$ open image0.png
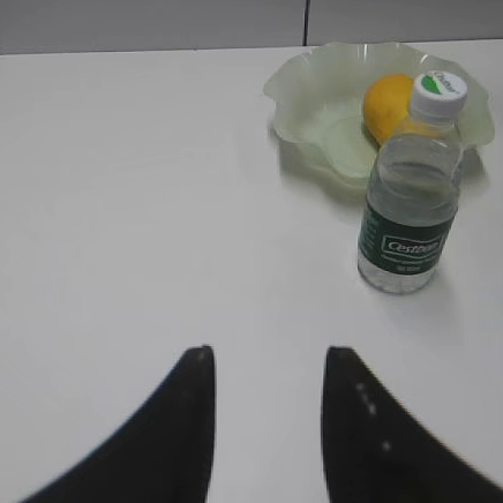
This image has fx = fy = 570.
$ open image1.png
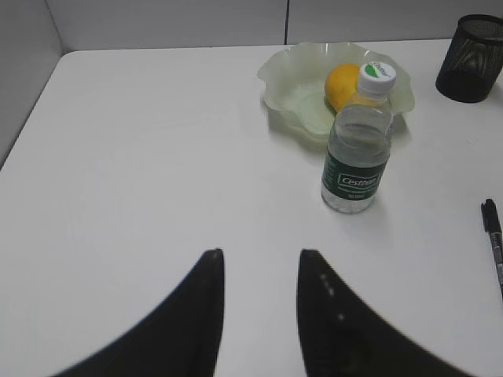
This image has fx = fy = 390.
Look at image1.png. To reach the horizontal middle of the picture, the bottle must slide left.
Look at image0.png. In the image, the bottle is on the right.
